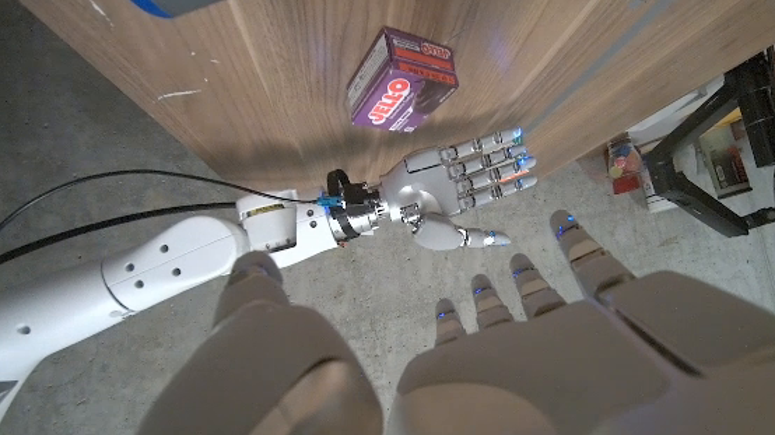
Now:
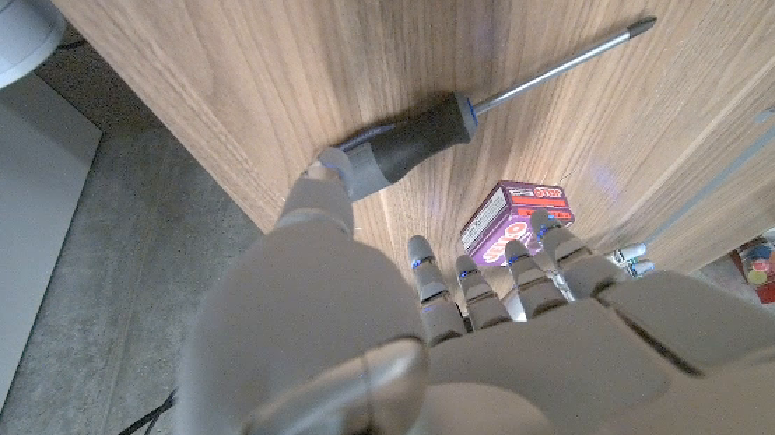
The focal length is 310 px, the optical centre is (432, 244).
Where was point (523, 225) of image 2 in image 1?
[406, 84]
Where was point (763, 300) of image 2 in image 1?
[615, 191]
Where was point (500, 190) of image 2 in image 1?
[383, 38]
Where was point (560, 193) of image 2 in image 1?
[448, 55]
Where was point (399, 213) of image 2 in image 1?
[266, 48]
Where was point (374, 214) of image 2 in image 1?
[232, 45]
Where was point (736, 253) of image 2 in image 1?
[607, 150]
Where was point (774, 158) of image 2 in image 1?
[638, 54]
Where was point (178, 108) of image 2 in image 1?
out of view
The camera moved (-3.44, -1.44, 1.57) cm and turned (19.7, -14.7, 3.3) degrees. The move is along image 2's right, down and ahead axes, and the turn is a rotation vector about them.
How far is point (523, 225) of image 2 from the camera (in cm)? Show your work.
Same point in image 1: (406, 84)
Lens distortion: small, but non-square pixels can throw off triangulation
Estimated depth: about 27.1 cm
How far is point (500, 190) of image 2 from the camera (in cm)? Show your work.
Same point in image 1: (383, 38)
Lens distortion: small, but non-square pixels can throw off triangulation
Estimated depth: about 27.0 cm
